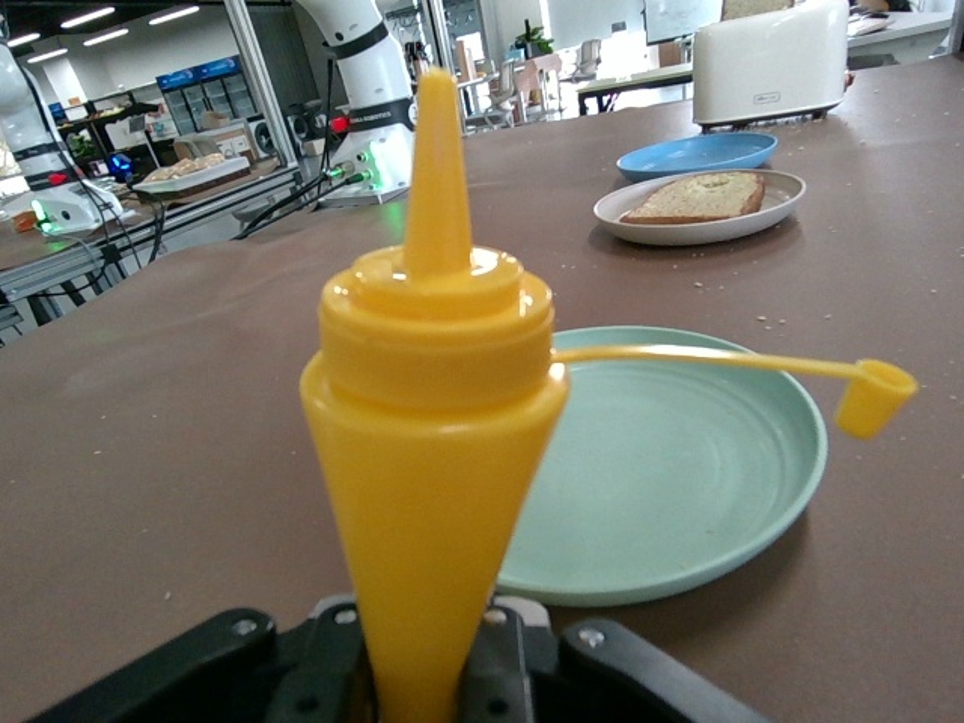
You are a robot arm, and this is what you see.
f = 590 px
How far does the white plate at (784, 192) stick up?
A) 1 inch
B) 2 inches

A)

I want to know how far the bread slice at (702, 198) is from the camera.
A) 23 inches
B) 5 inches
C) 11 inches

A)

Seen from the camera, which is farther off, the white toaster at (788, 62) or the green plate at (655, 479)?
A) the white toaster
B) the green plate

A)

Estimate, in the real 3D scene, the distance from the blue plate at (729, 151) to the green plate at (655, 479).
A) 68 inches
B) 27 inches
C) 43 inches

B)

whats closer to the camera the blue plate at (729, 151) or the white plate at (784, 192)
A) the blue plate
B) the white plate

B)

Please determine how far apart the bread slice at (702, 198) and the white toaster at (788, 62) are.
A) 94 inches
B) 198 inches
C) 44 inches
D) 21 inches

D)

